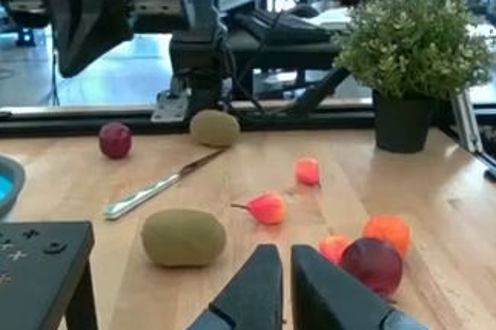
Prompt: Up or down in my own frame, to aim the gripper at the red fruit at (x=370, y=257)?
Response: down

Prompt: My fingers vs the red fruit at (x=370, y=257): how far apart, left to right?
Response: right 87 mm

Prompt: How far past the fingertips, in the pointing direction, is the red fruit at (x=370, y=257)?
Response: approximately 224 mm

